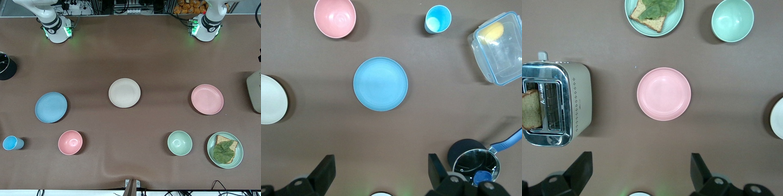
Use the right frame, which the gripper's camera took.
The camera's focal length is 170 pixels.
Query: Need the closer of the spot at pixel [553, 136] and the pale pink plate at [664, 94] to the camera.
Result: The closer one is the spot at pixel [553, 136].
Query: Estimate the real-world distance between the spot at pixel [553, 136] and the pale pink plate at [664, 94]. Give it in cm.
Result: About 38.8 cm, straight-line.
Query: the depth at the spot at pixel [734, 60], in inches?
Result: Estimated at 23.9 in.
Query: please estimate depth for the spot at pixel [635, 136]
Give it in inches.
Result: The spot at pixel [635, 136] sits about 26.4 in away.
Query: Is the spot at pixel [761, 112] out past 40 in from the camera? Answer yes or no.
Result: No.
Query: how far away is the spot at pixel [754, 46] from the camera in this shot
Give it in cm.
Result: The spot at pixel [754, 46] sits about 59.6 cm away.
